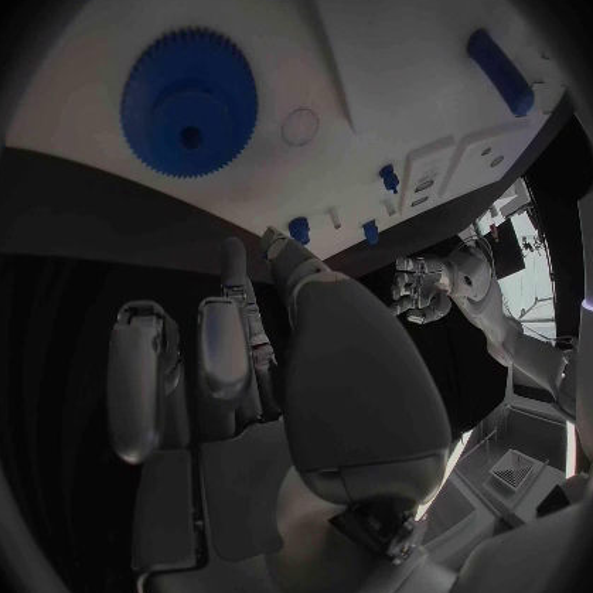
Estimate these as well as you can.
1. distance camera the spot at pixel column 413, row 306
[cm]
33.5 centimetres.
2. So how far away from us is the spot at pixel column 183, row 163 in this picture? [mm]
70 millimetres.
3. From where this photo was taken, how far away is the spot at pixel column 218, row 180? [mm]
114 millimetres.
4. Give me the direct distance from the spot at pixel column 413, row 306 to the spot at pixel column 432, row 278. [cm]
5.9 centimetres.
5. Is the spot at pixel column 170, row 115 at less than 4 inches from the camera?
Yes.
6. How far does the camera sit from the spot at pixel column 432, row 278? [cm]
32.0 centimetres.
